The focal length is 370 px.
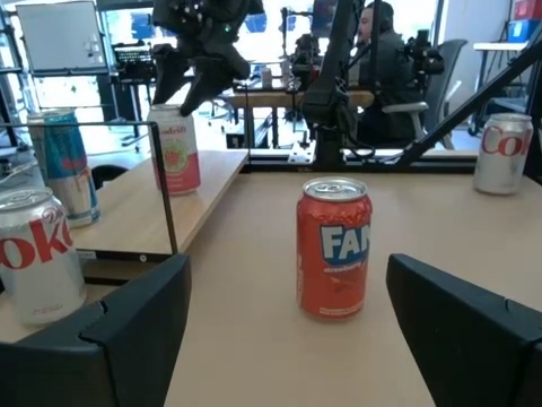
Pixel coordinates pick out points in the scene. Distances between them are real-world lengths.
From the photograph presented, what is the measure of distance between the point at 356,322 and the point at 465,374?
0.28 meters

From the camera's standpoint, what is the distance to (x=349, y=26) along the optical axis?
2.189 feet

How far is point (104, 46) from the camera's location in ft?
13.02

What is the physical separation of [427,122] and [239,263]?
6.454 ft

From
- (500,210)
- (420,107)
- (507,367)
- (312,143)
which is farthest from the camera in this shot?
(420,107)

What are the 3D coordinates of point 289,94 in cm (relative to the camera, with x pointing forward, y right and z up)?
(200.3, 10.0, 59.4)

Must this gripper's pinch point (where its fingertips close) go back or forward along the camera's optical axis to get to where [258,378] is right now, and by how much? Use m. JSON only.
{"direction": "forward", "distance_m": 0.174}

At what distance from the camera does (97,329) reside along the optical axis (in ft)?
0.20

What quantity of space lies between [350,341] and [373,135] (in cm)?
196.7

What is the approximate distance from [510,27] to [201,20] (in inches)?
160.35

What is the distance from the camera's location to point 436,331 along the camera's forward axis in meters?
0.08

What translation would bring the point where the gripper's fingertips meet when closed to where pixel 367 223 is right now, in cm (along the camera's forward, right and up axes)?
(20.0, 7.5, 0.4)

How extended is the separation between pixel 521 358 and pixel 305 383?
0.24 metres

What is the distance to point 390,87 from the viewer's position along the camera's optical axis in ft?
6.76

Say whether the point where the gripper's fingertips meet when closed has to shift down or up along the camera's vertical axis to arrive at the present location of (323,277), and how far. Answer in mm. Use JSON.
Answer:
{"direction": "down", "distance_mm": 45}

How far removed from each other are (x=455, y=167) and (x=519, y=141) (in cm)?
14.7

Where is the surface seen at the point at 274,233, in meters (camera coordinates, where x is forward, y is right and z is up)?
(0.507, 0.005, -0.041)

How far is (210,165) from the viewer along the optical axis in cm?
65.2

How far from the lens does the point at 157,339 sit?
78 mm

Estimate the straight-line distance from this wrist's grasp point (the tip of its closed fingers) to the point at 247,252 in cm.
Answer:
35.5

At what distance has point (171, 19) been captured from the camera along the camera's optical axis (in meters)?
0.47

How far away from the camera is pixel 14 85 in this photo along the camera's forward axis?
381.5 centimetres

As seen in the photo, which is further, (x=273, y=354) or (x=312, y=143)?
(x=312, y=143)

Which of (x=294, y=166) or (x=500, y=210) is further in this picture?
(x=294, y=166)

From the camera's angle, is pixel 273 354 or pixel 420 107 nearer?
pixel 273 354

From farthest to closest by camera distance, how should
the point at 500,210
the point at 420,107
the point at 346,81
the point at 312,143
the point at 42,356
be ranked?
the point at 420,107, the point at 312,143, the point at 346,81, the point at 500,210, the point at 42,356

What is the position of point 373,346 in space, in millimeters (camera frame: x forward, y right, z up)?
(313, 87, -122)
